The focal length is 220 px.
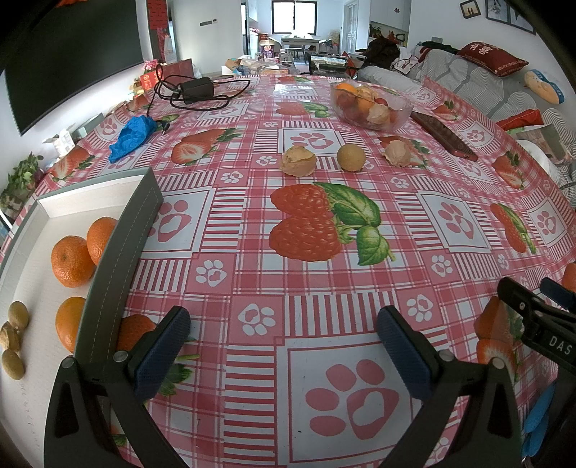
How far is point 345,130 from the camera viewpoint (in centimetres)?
24.9

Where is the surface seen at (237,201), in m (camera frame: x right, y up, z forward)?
(-0.034, 0.034, 0.164)

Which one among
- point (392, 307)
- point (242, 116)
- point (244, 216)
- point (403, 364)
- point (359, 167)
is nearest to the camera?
point (403, 364)

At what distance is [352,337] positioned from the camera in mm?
105

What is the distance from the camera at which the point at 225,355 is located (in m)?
0.10

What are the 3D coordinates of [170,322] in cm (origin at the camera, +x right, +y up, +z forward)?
(-4.9, -3.4, 8.5)

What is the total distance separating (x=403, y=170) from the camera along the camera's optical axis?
0.20 m

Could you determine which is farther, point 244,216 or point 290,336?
point 244,216

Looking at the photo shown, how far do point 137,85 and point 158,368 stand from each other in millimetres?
2774

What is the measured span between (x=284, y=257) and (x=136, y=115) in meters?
0.48

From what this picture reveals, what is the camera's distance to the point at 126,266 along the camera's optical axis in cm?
11.6

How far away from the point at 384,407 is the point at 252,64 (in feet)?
3.61

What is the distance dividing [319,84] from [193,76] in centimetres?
274.9

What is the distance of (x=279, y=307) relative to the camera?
0.378 feet

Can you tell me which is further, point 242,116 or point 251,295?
point 242,116

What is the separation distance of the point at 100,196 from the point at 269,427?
0.743ft

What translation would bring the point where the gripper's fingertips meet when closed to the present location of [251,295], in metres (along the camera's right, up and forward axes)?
(-0.017, 0.007, -0.011)

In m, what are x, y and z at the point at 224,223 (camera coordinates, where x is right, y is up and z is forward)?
(-0.041, 0.015, 0.151)

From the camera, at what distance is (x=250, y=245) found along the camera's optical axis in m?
0.14

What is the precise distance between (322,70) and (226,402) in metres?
0.97

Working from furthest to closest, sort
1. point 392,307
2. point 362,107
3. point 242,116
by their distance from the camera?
point 242,116
point 362,107
point 392,307

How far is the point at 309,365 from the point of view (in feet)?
0.32

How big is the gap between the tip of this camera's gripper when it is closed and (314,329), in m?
0.03

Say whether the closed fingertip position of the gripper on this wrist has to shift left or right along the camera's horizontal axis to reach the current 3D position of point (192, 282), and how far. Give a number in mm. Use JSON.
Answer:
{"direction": "left", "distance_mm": 53}

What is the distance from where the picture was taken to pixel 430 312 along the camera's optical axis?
0.11 m

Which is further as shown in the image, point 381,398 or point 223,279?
point 223,279

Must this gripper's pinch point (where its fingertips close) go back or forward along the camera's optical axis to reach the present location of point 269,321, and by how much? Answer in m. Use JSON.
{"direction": "back", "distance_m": 0.020}
